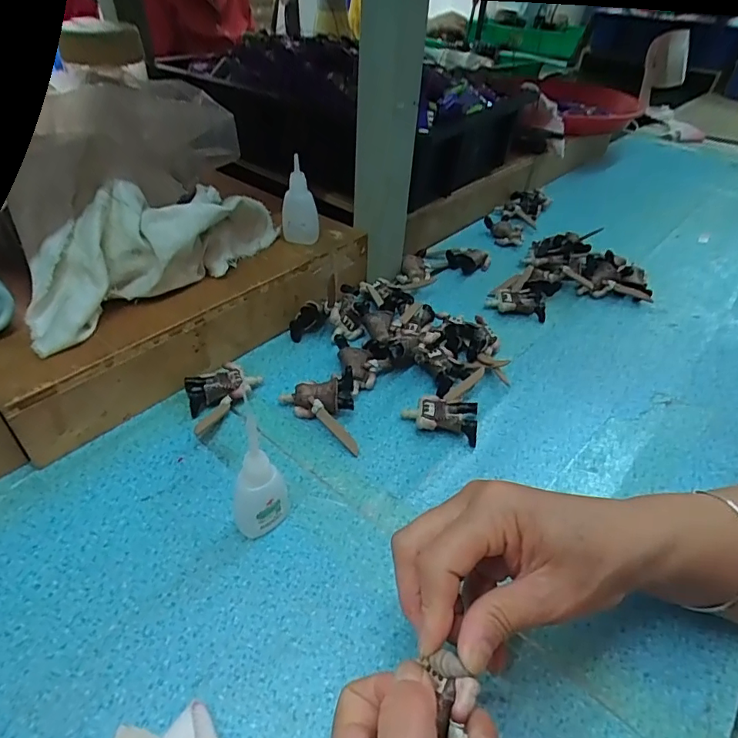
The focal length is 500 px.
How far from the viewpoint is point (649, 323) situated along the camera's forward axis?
536mm

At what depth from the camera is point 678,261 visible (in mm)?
644

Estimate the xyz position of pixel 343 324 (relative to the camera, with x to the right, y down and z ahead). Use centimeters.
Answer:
(-2.4, -4.1, 46.4)

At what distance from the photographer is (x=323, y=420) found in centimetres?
38.1

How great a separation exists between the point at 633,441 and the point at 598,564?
216 mm

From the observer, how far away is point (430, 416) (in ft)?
1.266

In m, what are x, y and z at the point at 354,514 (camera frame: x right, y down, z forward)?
(-0.010, 0.098, 0.334)

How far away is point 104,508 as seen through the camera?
325 millimetres

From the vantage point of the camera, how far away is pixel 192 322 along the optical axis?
39.4 centimetres

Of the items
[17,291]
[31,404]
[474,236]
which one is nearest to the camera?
[31,404]

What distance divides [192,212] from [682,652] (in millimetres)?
429

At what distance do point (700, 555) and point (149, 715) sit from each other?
28.0 cm

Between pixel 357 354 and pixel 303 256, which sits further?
pixel 303 256

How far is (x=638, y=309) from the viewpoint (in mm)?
556

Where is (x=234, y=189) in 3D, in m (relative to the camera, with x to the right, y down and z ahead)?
(-0.164, -0.220, 0.611)

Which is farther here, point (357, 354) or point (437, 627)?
point (357, 354)

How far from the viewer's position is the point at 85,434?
0.365m

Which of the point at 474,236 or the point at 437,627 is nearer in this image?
the point at 437,627

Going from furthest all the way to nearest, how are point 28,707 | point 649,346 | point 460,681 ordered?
point 649,346 > point 28,707 > point 460,681

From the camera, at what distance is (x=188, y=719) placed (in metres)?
0.226

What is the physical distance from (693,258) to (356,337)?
50.1 cm

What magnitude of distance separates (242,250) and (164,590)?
296mm

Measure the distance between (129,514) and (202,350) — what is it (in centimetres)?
14.5
